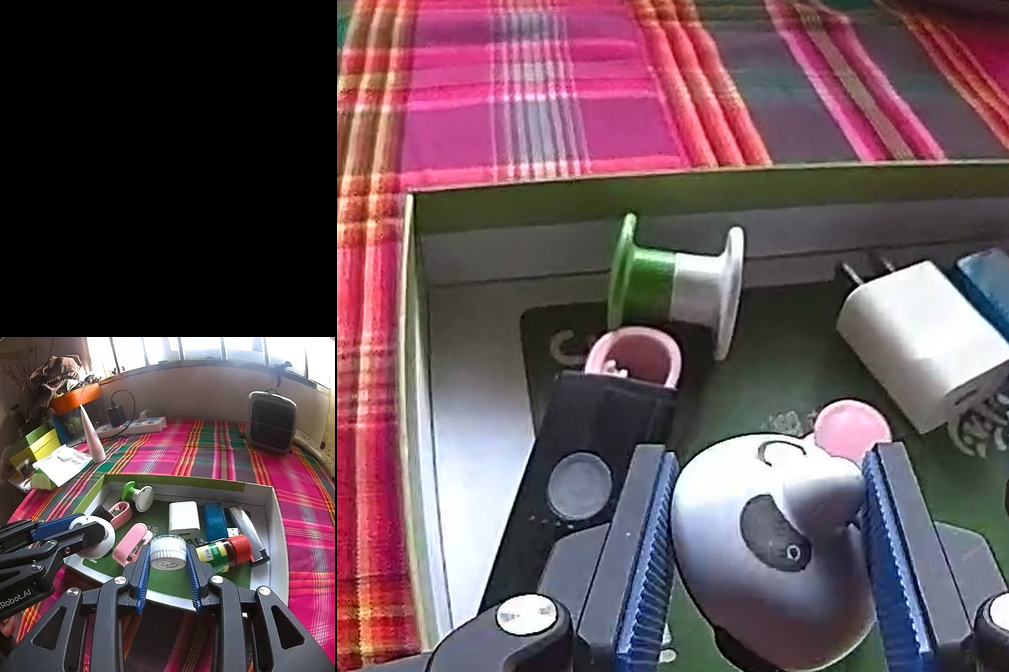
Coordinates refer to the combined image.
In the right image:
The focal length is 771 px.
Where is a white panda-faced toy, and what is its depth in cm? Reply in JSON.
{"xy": [766, 542], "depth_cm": 10.4}
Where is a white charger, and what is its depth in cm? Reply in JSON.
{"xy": [923, 340], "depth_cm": 19.5}
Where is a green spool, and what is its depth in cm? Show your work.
Position in the image: (657, 280)
Edge pixels: (610, 275), (741, 295)
Size in the image = √((741 - 610)² + (295 - 275)²) = 133 px
True size ≈ 3.1 cm
Distance from the camera = focal length × true size / size in the image = 771 × 3.1 / 133 = 18.0 cm
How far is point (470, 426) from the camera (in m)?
0.173
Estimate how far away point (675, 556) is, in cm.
10.8
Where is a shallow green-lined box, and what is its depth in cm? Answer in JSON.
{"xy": [766, 185], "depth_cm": 21.3}
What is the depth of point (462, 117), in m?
0.257
